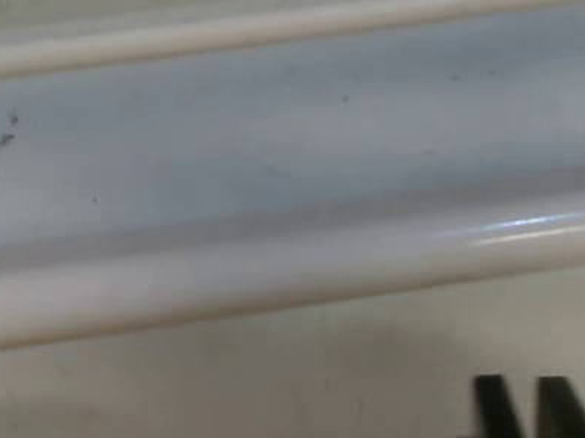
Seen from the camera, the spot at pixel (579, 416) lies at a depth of 15.2 cm.
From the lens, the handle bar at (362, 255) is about 16.2 cm away.
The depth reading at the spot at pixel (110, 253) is 16.7 cm.
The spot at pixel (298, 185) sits 31.4 cm from the camera.
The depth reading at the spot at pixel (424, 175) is 31.1 cm.
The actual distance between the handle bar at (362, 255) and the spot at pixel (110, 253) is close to 4.6 cm.
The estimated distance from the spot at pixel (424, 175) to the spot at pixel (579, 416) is 16.6 cm.
